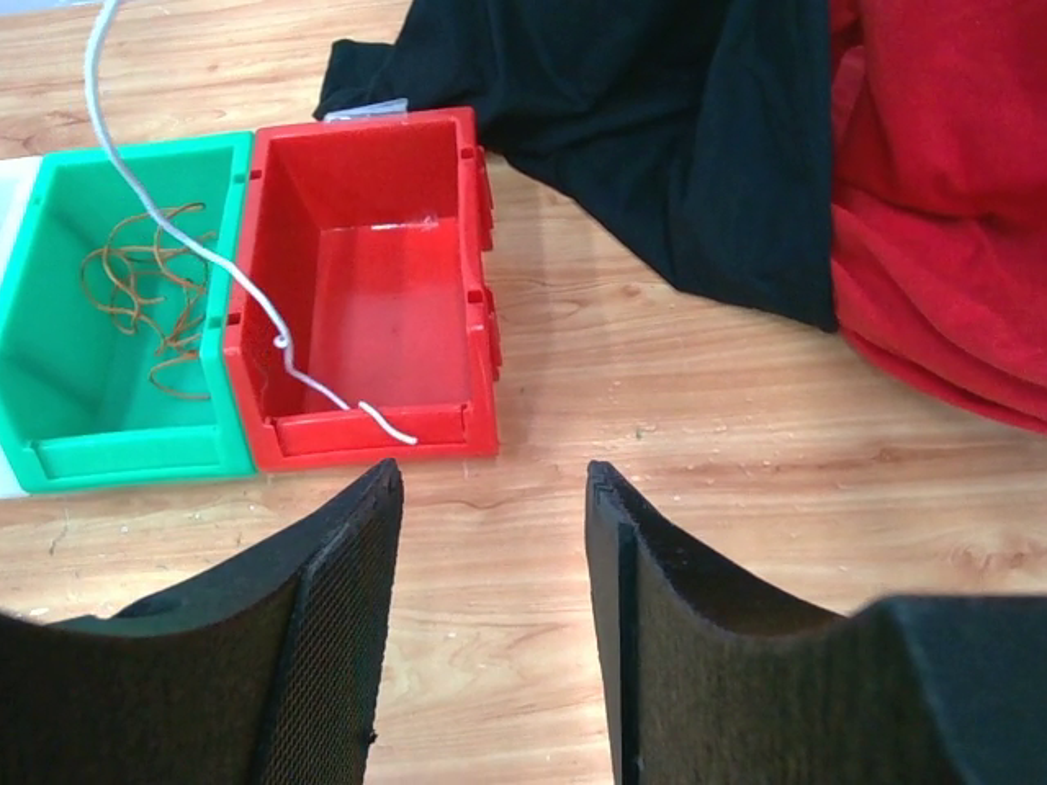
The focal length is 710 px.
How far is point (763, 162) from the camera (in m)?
0.349
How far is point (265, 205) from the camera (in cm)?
36.3
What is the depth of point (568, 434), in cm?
37.1
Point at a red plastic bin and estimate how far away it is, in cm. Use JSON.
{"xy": [368, 197], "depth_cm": 41.6}
